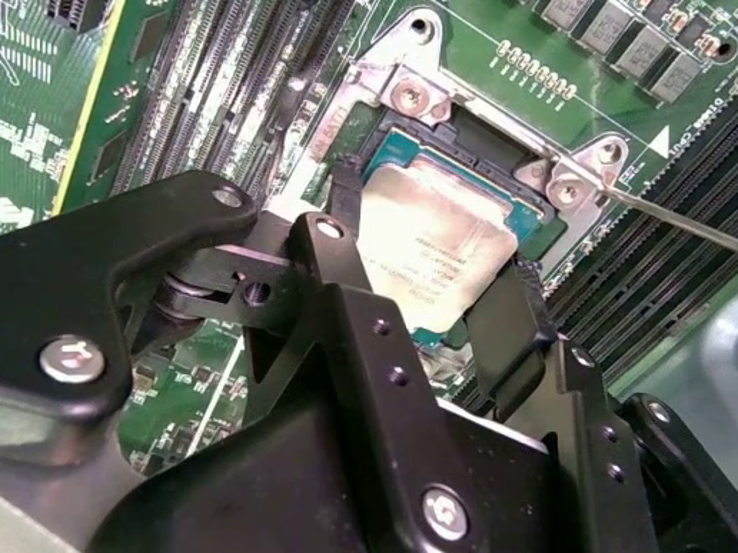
Q1. quick check: pixel 223,192 or pixel 438,489 closer to cam?
A1. pixel 438,489

Q2. quick check: pixel 189,403 or pixel 256,75 closer to cam?
A2. pixel 256,75

Q3. How far is pixel 731,0 from me, looking through this camera? Use cm.
A3. 12.1

Q4. Camera-to-pixel 528,57 range? Use cm.
A4. 12.9

Q5. How far is pixel 172,117 from where the picture was taken? Use cm.
A5. 13.7

